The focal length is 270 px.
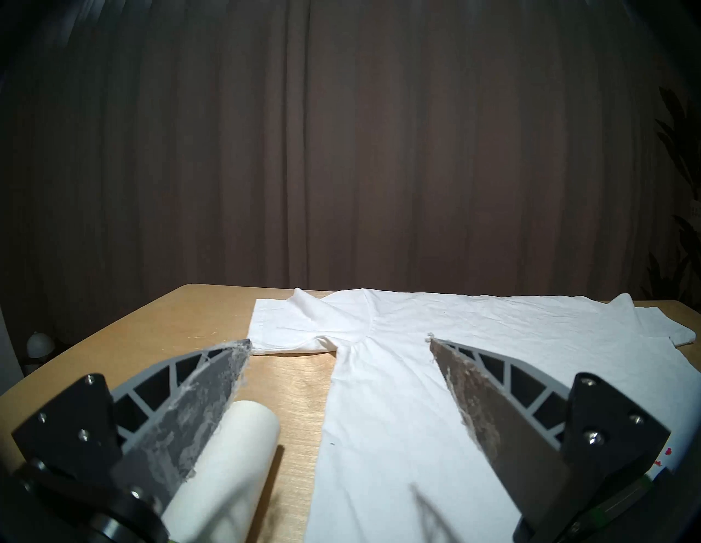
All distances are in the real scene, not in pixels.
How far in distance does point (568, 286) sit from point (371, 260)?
85.7 cm

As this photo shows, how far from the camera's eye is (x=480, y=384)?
3.08 inches

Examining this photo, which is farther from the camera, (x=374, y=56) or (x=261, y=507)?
(x=374, y=56)

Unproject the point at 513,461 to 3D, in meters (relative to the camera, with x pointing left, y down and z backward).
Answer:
(-0.044, 0.051, -0.060)

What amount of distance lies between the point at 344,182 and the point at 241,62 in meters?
0.623

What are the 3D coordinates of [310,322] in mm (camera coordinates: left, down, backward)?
(52, 77, -388)

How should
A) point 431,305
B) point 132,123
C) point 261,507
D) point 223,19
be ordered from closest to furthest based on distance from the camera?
point 261,507 → point 431,305 → point 223,19 → point 132,123

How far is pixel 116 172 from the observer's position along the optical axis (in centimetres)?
101.9

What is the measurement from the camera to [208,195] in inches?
40.92

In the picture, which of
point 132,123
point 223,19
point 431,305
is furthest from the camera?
point 132,123

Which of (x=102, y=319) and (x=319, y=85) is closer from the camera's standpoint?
(x=319, y=85)

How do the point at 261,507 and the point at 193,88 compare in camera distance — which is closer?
the point at 261,507

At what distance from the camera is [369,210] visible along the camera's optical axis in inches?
40.20

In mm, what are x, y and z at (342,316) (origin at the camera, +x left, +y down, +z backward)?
(6, 70, -404)

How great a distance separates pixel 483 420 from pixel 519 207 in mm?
1142

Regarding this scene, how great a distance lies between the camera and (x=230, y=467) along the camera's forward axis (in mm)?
130

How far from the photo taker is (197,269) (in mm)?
1109

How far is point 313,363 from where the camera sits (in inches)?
11.67

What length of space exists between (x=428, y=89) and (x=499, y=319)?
89.2 centimetres

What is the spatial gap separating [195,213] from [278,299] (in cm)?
81.3

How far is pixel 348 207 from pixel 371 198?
0.092 m

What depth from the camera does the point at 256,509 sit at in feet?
0.424

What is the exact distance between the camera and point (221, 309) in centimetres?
43.2
